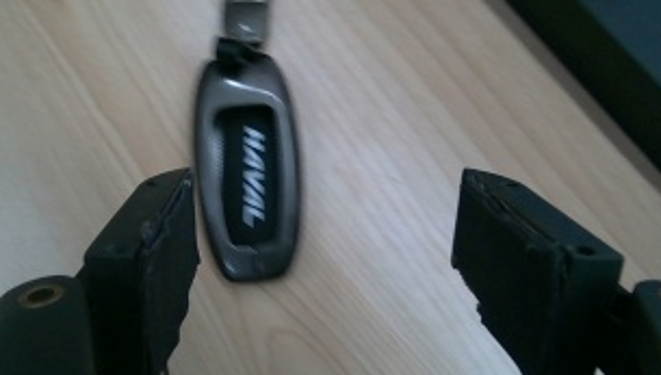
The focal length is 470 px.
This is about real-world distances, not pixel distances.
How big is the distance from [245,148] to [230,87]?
2.5 centimetres

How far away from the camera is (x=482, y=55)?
0.699ft

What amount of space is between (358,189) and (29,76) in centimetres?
14.9

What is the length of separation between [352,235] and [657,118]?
128mm

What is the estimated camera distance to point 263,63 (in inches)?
7.39

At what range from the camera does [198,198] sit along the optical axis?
186mm

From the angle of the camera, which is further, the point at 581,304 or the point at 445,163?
the point at 445,163

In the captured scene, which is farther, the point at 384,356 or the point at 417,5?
the point at 417,5

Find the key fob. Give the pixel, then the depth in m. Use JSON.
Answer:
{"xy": [248, 180], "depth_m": 0.180}

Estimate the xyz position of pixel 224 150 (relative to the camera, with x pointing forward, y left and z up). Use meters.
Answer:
(0.181, 0.042, 0.014)

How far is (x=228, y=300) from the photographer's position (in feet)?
0.591

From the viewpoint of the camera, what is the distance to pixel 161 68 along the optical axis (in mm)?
197

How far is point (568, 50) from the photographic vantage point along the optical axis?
20.9cm

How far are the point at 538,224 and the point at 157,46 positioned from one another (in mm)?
176

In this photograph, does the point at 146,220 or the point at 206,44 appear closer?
the point at 146,220

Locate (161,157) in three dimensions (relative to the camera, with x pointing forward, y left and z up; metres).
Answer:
(0.189, 0.070, 0.013)

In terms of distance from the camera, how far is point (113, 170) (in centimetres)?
18.6

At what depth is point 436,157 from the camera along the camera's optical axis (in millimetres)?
201
